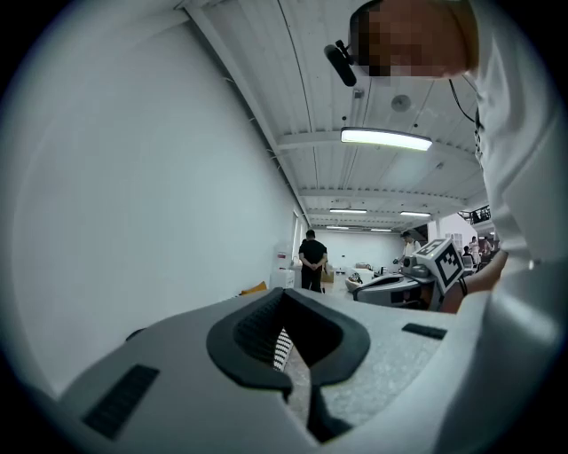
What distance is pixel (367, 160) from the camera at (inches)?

approximately 98.5 inches

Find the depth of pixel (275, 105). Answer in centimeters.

approximately 159.4 centimeters

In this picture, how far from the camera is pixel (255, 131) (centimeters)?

approximately 184.6 centimeters

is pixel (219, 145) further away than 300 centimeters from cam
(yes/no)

no

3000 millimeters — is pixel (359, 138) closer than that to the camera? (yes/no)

yes

